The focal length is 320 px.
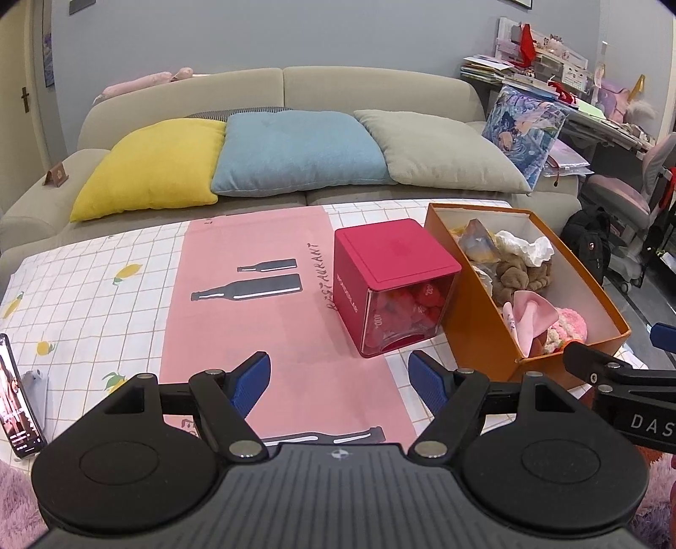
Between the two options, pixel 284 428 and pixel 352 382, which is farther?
pixel 352 382

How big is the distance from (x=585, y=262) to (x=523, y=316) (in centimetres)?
77.1

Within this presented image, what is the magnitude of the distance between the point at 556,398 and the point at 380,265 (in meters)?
0.270

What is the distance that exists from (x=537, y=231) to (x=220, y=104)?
1.223 metres

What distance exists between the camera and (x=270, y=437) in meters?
0.300

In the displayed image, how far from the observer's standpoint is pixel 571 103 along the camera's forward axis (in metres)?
0.923

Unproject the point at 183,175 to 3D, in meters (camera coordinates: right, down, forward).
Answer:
(-0.351, -0.241, 0.618)

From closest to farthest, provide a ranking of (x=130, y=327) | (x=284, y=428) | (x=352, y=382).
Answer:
(x=284, y=428)
(x=352, y=382)
(x=130, y=327)

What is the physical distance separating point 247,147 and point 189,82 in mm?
757

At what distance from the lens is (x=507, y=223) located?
1.610ft

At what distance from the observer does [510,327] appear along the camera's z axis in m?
0.333

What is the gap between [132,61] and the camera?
0.955 metres

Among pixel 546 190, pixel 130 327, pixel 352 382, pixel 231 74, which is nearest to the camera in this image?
pixel 352 382

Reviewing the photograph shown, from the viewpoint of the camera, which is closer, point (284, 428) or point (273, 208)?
point (284, 428)

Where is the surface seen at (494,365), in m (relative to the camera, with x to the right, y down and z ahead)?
(0.162, 0.087, 0.294)

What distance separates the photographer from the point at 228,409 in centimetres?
7.5

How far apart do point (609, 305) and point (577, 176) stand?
0.930 meters

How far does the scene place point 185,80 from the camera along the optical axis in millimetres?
1023

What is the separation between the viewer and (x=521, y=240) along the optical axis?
15.47 inches

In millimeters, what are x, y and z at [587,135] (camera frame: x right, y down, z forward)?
(1288, -769, 1124)

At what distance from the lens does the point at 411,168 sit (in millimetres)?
698

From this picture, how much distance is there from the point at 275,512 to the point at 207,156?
2.574 feet

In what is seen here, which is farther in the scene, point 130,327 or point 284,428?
point 130,327
